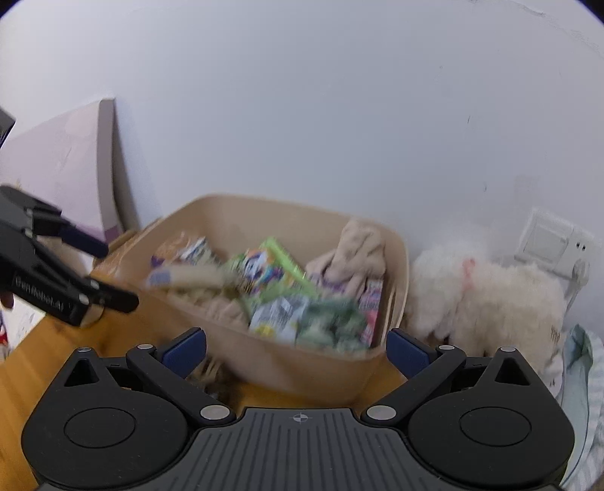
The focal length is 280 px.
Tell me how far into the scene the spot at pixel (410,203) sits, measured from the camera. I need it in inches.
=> Approximately 13.5 inches.
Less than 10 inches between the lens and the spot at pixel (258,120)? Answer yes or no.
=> no
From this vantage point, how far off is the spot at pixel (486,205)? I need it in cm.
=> 30.2 centimetres from the camera.
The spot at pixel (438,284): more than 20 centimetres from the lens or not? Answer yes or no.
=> yes
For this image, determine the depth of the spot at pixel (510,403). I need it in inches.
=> That's 1.9 inches.
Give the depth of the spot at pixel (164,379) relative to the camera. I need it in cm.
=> 6.7 centimetres, roughly.
